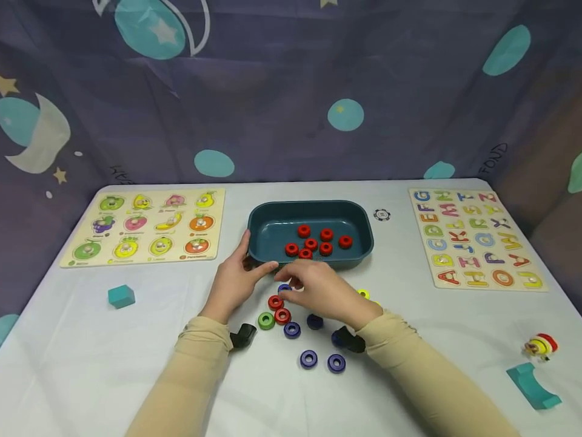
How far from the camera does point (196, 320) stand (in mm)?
429

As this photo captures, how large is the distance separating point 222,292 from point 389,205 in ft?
1.447

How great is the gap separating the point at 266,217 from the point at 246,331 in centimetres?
28.3

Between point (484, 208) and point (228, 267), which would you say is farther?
point (484, 208)

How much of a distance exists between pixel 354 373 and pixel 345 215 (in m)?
0.335

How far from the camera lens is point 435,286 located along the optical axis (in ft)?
1.734

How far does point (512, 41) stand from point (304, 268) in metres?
0.561

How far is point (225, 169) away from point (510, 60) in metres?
0.626

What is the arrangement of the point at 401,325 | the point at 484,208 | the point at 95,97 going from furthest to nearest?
the point at 484,208
the point at 95,97
the point at 401,325

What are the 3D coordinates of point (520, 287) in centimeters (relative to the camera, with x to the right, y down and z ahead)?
(44.4, 14.9, 51.5)

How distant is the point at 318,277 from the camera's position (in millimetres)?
393

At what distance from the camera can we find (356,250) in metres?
0.598

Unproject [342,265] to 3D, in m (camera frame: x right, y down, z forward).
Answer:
(0.104, 0.104, 0.561)

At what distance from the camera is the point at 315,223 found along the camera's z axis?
628 millimetres

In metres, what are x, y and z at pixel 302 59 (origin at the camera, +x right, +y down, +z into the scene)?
(0.021, -0.299, 0.480)

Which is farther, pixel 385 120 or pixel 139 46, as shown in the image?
pixel 385 120

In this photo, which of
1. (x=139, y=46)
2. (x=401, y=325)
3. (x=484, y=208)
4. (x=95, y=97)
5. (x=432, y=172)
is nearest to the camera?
(x=401, y=325)

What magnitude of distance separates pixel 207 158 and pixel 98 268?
0.334 meters

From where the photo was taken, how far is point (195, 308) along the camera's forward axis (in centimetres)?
53.7

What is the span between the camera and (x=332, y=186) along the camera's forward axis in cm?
79.7

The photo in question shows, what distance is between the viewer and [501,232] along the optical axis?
60.2cm

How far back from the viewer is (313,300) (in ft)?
1.262

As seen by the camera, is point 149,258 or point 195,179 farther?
point 195,179
